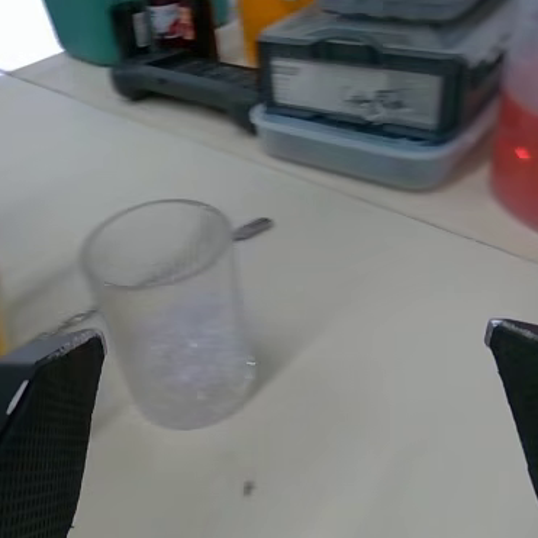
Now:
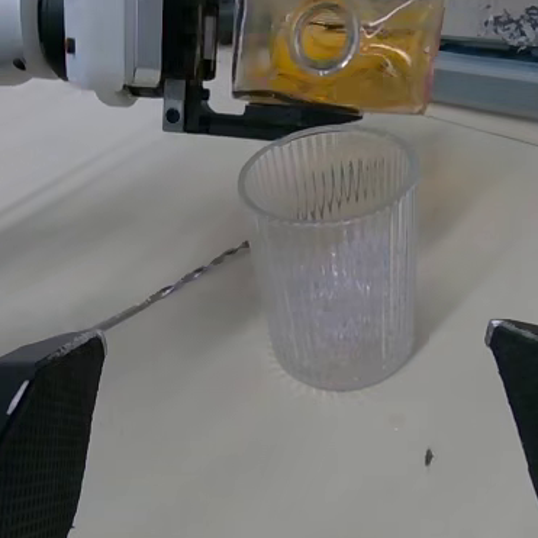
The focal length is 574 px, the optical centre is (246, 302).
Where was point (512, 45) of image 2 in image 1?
[368, 121]
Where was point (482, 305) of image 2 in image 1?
[318, 352]
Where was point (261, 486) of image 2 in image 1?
[106, 515]
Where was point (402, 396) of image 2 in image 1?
[239, 433]
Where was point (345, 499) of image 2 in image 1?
[176, 525]
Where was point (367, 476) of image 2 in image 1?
[198, 504]
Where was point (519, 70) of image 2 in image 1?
[372, 143]
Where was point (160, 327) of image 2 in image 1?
hidden
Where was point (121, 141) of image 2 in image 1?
[23, 191]
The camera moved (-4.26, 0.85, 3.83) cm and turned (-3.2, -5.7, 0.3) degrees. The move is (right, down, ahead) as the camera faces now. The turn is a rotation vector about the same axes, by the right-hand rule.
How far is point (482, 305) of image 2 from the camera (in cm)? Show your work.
In image 1: (318, 352)
Lens distortion: small
Corrected for the turn = (318, 352) rotated by (3.2, 5.7, -0.3) degrees = (377, 320)
Shift in x = 377 − 482 = -105 px
Pixels from centre = 377 − 246 = 131 px
Depth = (focal length × move right − pixels from centre × move ahead) / shift = (574 × (-4.26) − 131 × 3.83) / (-105) = (-2445.24 − 501.73) / (-105) = -2946.97 / (-105) = 28.1 cm
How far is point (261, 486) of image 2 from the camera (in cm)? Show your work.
In image 1: (106, 515)
Lens distortion: small
Corrected for the turn = (106, 515) rotated by (3.2, 5.7, -0.3) degrees = (168, 476)
Shift in x = 168 − 261 = -93 px
Pixels from centre = 168 − 246 = -78 px
Depth = (focal length × move right − pixels from centre × move ahead) / shift = (574 × (-4.26) − (-78) × 3.83) / (-93) = (-2445.24 − (-298.74)) / (-93) = -2146.5 / (-93) = 23.1 cm
